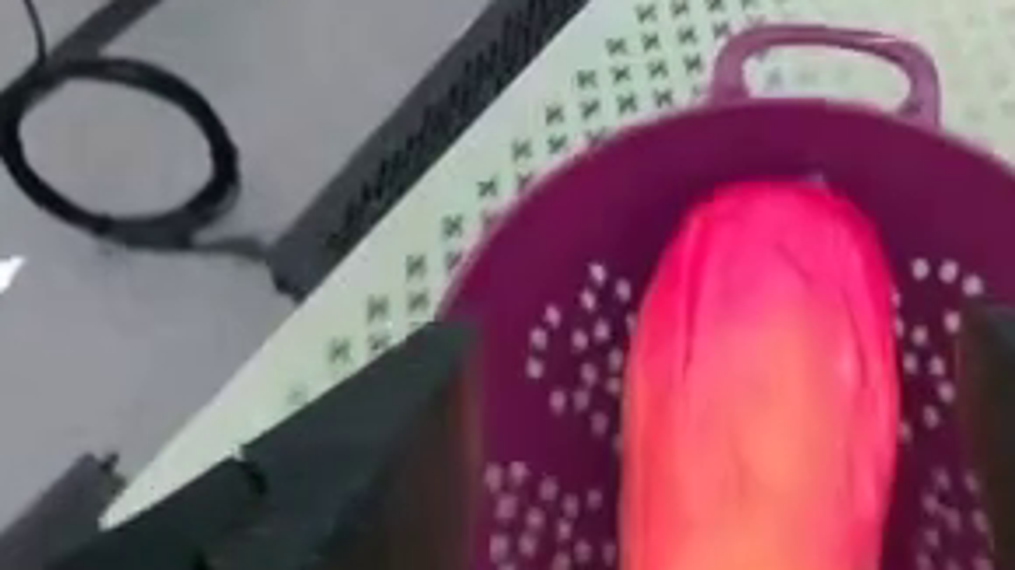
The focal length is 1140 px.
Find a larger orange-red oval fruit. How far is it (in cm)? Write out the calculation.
Pixel: (761, 368)
Opposite edges: (626, 459), (895, 468)
Size in pixels = sqrt((895 - 626)^2 + (468 - 459)^2) = 269 px
Actual size ≈ 5.3 cm
Distance = focal length * actual size / size in pixels = 1140 * 5.3 / 269 = 22.5 cm
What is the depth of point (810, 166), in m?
0.263
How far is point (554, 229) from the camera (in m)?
0.254
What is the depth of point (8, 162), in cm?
134.5
